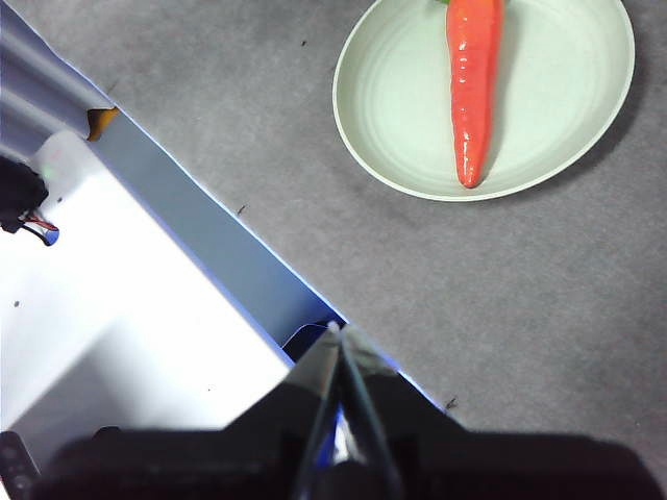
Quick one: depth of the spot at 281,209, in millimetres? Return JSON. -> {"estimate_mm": 370}
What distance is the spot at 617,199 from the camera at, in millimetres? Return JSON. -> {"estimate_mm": 292}
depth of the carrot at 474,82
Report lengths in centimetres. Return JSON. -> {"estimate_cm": 31.2}
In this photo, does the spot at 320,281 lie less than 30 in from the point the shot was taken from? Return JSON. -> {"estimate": true}
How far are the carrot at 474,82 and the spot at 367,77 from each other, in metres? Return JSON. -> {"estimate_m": 0.098}
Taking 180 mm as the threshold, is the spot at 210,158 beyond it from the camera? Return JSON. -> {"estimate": true}
